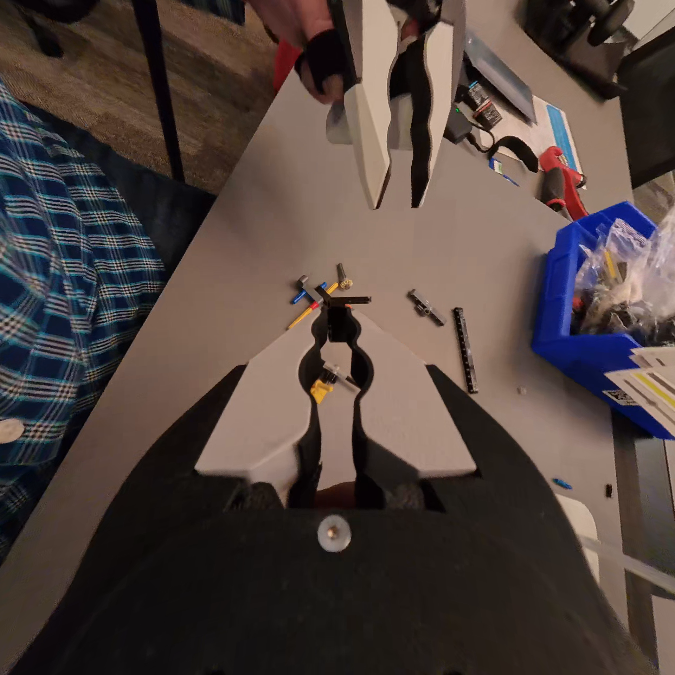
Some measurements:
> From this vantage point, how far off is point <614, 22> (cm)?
63 cm
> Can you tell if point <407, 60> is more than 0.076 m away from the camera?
Yes
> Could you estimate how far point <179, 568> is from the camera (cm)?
5 cm
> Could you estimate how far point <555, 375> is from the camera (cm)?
38 cm
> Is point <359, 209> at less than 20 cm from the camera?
No
